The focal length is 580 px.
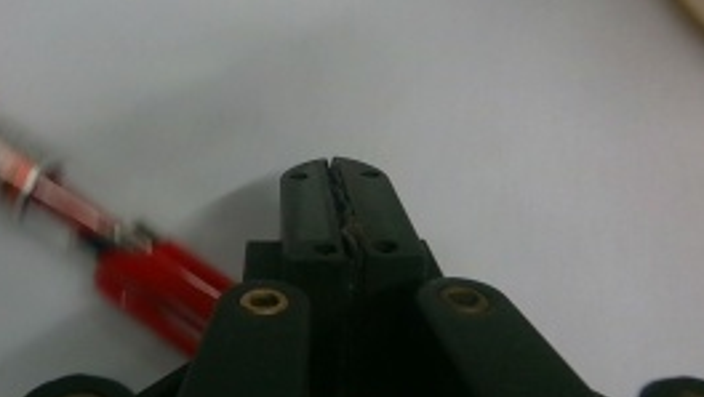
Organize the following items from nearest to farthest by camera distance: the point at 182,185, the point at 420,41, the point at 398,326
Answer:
1. the point at 398,326
2. the point at 182,185
3. the point at 420,41

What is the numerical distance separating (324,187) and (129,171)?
0.145ft

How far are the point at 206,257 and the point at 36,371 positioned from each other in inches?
1.41

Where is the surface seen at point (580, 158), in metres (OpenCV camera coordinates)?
(0.050, -0.009, 0.137)

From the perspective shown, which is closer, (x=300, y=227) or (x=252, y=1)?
(x=300, y=227)

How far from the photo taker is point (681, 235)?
137 mm

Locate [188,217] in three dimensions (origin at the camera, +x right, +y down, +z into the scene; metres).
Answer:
(-0.032, 0.004, 0.110)

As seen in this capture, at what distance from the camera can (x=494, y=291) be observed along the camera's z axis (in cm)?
7.3

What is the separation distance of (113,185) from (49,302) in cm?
2.5

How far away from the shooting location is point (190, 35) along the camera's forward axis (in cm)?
12.4

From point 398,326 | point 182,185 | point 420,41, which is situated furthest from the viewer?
point 420,41

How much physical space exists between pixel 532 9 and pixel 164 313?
0.115m

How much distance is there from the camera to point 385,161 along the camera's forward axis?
12.5 centimetres

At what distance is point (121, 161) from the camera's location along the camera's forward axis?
11.1cm

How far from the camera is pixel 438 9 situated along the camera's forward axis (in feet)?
0.469

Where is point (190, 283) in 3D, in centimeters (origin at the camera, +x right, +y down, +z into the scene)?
(-2.7, 1.4, 9.3)

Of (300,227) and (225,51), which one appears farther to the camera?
(225,51)

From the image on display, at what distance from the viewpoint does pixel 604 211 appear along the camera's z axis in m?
0.134

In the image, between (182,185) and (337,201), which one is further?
(182,185)

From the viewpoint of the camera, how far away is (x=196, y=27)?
0.125m

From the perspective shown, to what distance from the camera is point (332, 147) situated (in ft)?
0.404

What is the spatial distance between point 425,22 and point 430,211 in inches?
1.88
